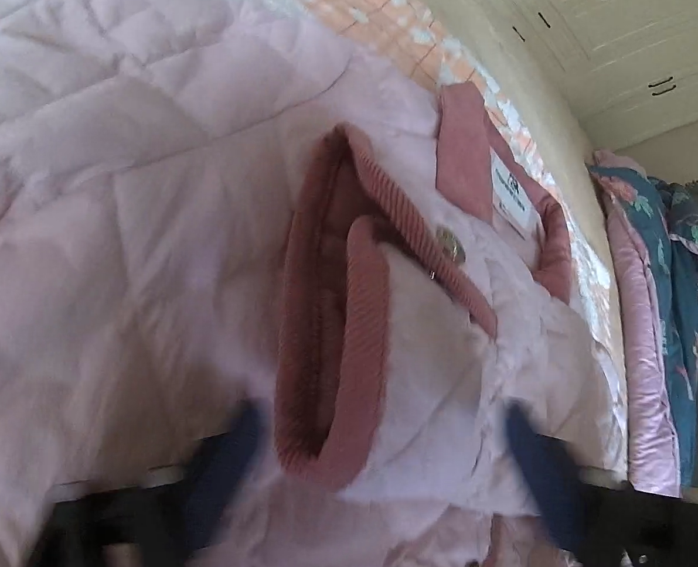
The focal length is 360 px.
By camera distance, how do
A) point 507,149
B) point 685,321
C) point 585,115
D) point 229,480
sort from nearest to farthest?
1. point 229,480
2. point 507,149
3. point 685,321
4. point 585,115

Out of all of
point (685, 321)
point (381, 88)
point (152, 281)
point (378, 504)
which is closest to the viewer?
point (152, 281)

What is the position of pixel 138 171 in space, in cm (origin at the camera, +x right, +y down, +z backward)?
(-7.0, -3.8, -10.1)

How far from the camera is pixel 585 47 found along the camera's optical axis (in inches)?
61.83

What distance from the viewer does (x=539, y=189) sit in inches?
13.90

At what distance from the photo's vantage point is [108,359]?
0.084m

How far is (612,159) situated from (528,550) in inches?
59.11

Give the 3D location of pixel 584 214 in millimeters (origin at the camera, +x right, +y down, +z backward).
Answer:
(518, -166, -673)

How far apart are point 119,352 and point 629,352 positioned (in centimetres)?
94.1

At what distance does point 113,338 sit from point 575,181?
92.5 centimetres

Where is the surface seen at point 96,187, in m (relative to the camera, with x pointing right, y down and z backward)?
(-0.080, -0.032, -0.091)

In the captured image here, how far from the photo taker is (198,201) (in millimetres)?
116

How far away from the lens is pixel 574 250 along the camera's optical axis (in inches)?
18.08

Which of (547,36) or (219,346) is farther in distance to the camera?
(547,36)

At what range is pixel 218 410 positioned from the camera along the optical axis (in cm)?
10.4

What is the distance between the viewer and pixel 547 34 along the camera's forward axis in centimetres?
162.5

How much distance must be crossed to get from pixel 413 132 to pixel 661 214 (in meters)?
1.240

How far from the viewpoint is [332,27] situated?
248mm

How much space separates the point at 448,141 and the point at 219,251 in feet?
0.596

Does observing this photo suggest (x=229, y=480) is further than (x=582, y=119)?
No

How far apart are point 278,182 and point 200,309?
0.204 ft

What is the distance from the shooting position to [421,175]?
212 mm

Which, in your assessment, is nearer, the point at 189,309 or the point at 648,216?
the point at 189,309
